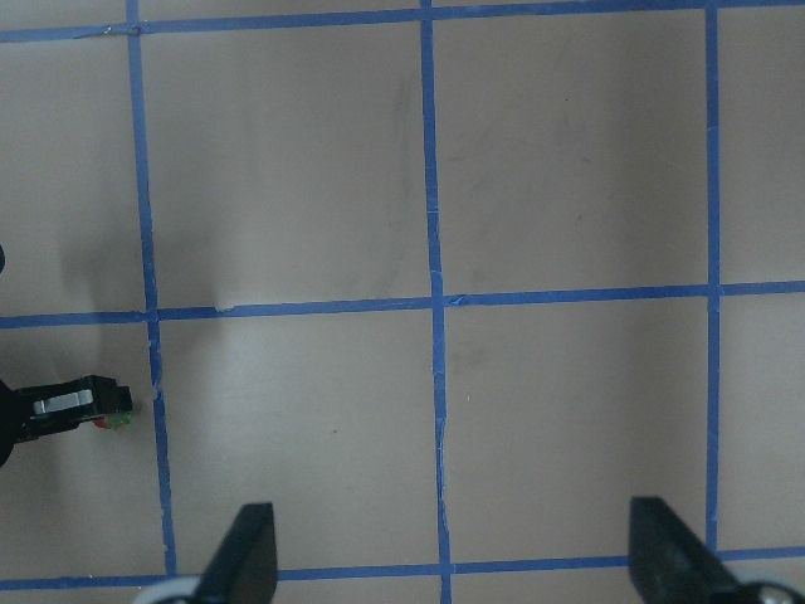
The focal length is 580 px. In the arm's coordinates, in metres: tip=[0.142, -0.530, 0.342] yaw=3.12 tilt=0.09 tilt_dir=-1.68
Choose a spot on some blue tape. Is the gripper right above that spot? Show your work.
Blue tape: pixel (711, 424)
Going straight down, the gripper lands at: (420, 363)
Gap right in the image ≈ 0.254 m
Gap up in the image ≈ -0.060 m
Image right, in the arm's axes = (cos(yaw), sin(yaw)) = (cos(3.12), sin(3.12)) = (-1.000, 0.022)
Image up, in the arm's axes = (-sin(yaw), cos(yaw)) = (-0.022, -1.000)
Move = gap right × image right + gap up × image up = 0.254 × (-1.000, 0.022) + (-0.060) × (-0.022, -1.000) = (-0.253, 0.066) m
Goal = tip + move = (0.142, -0.530) + (-0.253, 0.066) = (-0.111, -0.464) m
Length of the move = √((-0.253)² + 0.066²) = 0.261 m
Lined up (within 0.02 m)? 0.261 ≥ 0.02, so no
